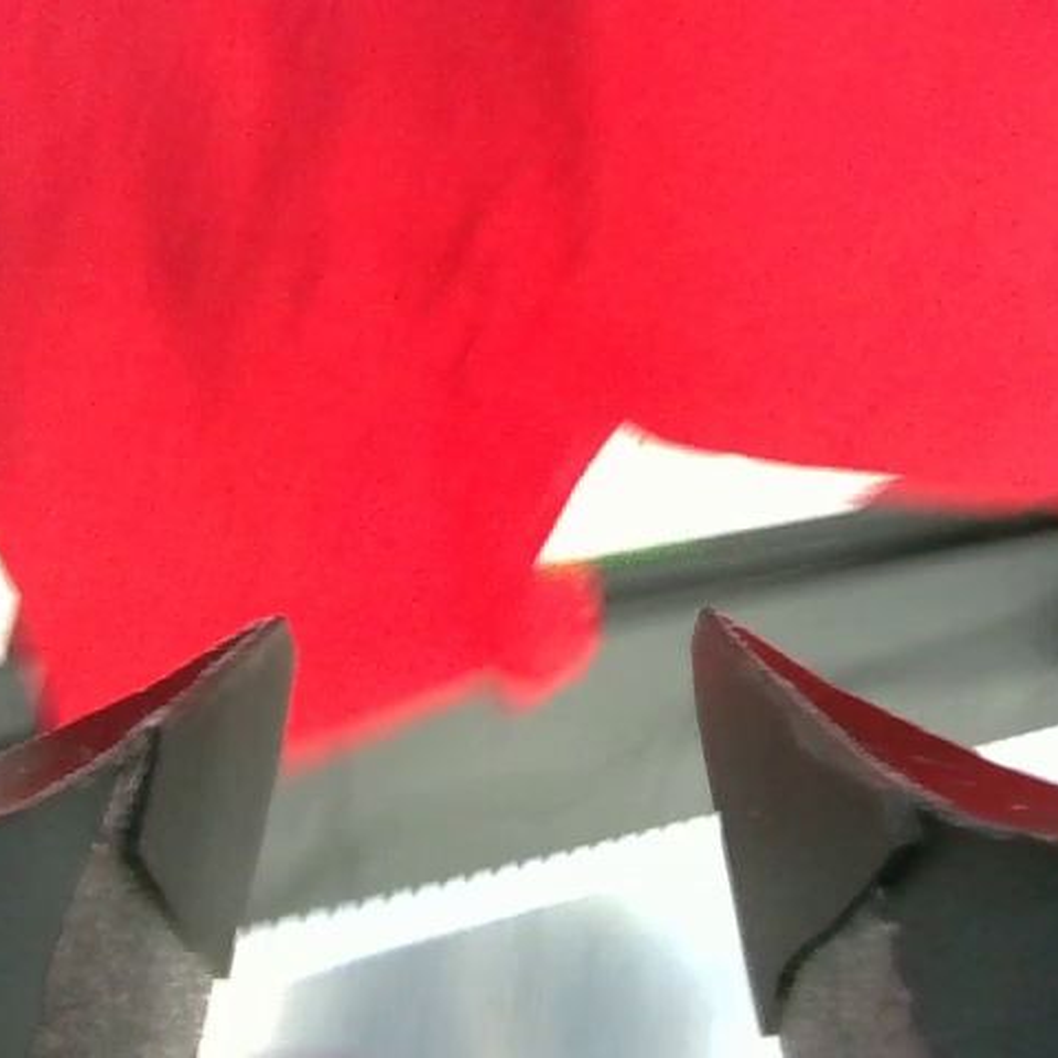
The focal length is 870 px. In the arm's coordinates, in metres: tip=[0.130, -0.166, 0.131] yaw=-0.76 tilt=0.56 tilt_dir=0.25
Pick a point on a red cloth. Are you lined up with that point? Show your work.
Red cloth: at (278, 298)
Spot straight below the gripper: (357, 439)
Gap right in the picture: about -0.019 m
Gap up in the picture: about 0.042 m
Picture right, in the arm's axes = (cos(yaw), sin(yaw)) = (cos(-0.76), sin(-0.76)) = (0.725, -0.689)
Picture up, in the arm's axes = (-sin(yaw), cos(yaw)) = (0.689, 0.725)
Move = gap right * picture right + gap up * picture up = -0.019 * (0.725, -0.689) + 0.042 * (0.689, 0.725) = (0.015, 0.044) m
New position = tip + move = (0.130, -0.166) + (0.015, 0.044) = (0.145, -0.122) m
Length of the move = sqrt(0.015^2 + 0.044^2) = 0.046 m
Lined up (within 0.02 m)? 0.046 >= 0.02, so no
